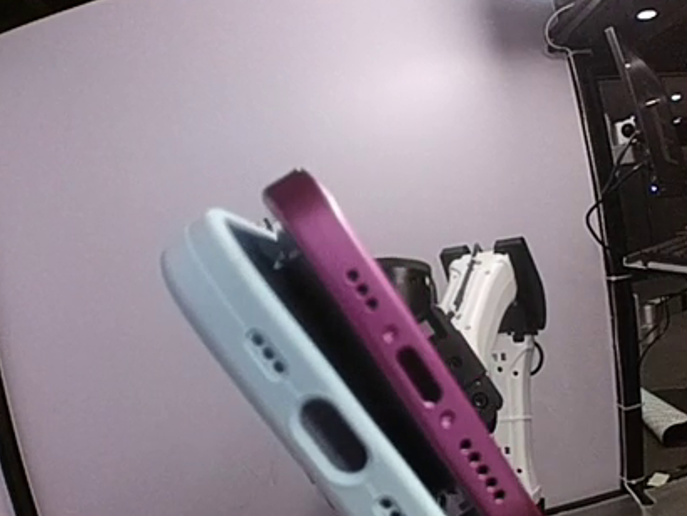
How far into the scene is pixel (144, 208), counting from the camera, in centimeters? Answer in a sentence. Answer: The camera is 82.7 cm from pixel (144, 208).
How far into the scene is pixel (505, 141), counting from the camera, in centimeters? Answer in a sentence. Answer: The camera is 80.6 cm from pixel (505, 141).
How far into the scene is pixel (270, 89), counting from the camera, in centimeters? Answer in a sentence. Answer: The camera is 81.5 cm from pixel (270, 89).
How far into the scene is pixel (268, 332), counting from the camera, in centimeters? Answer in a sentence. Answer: The camera is 7.3 cm from pixel (268, 332).
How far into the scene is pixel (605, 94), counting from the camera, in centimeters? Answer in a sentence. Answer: The camera is 78.9 cm from pixel (605, 94).
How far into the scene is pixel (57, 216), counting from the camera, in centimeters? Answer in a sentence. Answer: The camera is 83.3 cm from pixel (57, 216).
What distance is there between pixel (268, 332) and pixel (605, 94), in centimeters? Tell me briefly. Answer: 86.3 cm
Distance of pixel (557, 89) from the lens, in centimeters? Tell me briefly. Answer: Estimated at 80.1 cm.
